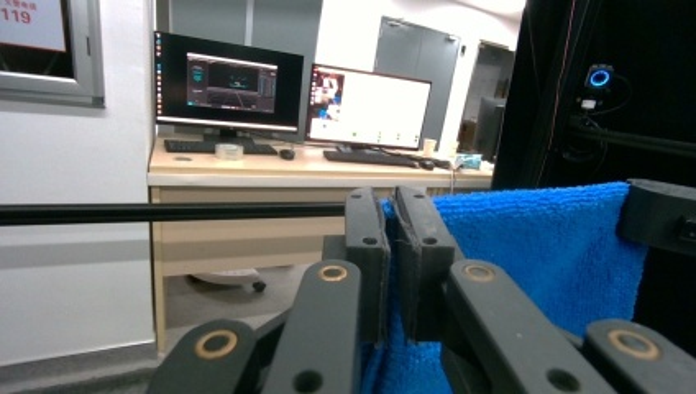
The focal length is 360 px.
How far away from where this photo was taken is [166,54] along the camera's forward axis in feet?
4.571

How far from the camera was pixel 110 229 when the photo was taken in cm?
112.6

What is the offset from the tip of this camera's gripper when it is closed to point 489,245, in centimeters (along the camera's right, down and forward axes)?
(4.2, 1.0, 1.6)

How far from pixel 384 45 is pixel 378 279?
466.1 cm

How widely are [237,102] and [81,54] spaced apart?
25.92 inches

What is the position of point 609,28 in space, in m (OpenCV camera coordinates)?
(0.937, -0.605, 1.268)

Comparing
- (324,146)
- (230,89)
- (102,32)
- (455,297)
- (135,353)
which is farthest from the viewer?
(324,146)

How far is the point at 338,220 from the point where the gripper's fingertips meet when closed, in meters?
1.415

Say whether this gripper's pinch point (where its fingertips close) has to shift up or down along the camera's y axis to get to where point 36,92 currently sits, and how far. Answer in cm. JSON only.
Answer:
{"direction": "up", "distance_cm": 28.2}

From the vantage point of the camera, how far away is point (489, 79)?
5.150 m

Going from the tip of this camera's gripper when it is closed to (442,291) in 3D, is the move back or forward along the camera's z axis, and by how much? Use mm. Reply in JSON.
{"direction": "back", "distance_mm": 36}

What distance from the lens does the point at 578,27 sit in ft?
4.026

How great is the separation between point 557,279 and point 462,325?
0.400 feet

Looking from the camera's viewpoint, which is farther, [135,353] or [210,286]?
[210,286]

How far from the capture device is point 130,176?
1097 millimetres

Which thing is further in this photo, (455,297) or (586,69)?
(586,69)

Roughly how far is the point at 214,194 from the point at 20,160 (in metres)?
0.512

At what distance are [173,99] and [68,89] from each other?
1.665 feet

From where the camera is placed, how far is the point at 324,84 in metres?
1.661

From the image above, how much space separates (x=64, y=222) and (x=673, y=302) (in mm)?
1742

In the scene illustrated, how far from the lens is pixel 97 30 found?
94.2cm

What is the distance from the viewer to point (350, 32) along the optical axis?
4092 millimetres

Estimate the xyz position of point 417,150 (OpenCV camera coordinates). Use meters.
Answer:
(0.376, -0.257, 1.944)

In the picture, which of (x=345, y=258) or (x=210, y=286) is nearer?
(x=345, y=258)

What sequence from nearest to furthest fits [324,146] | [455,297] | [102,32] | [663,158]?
[455,297] < [102,32] < [663,158] < [324,146]

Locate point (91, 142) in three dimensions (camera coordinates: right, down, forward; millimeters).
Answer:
(-745, -160, 1022)

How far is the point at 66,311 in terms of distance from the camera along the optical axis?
1.144m
